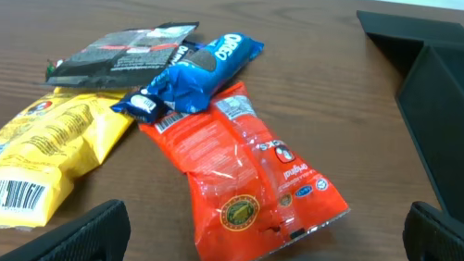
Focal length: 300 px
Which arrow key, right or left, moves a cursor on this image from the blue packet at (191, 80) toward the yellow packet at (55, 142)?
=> left
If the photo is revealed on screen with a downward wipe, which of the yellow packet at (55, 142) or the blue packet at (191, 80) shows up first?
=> the blue packet
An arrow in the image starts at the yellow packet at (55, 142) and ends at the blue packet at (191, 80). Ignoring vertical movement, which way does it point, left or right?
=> right
